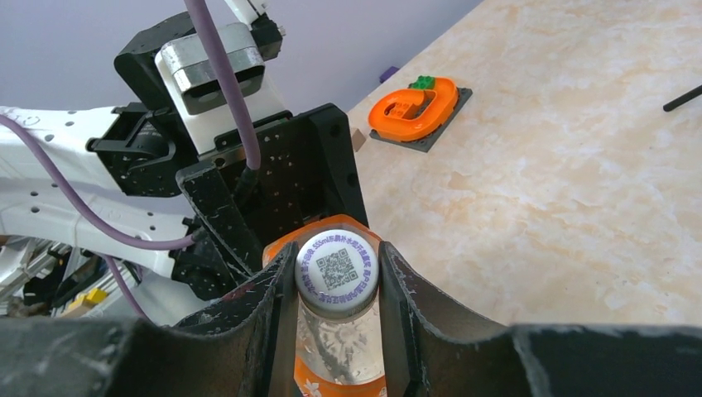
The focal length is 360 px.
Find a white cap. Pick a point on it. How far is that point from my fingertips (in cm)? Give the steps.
Where the fingertips would meet: at (341, 250), depth ≈ 14.9 cm
White cap: at (337, 269), depth ≈ 12.2 cm
Forward = object depth − fingertip depth = 12.2 − 14.9 = -2.7 cm
Right of the fingertips ≈ -0.1 cm
Down from the fingertips ≈ 0.3 cm
Straight-line distance = √(forward² + right² + down²) = √((-2.7)² + (-0.1)² + 0.3²) = 2.7 cm
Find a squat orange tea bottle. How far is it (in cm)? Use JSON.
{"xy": [339, 370], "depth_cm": 14.8}
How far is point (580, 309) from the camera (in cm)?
31.5
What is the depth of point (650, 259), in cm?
31.0
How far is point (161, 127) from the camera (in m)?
0.26
